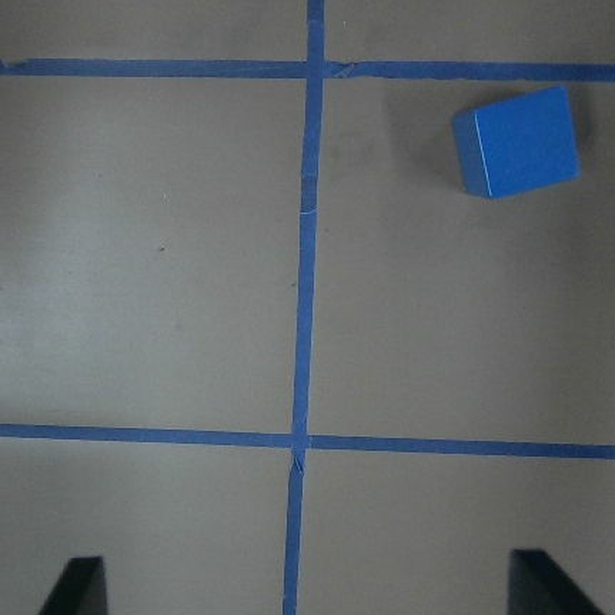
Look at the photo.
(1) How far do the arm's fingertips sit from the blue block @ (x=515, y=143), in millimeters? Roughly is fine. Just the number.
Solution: 279
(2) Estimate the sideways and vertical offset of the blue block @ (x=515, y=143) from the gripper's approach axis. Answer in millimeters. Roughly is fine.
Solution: 127 right / 135 up
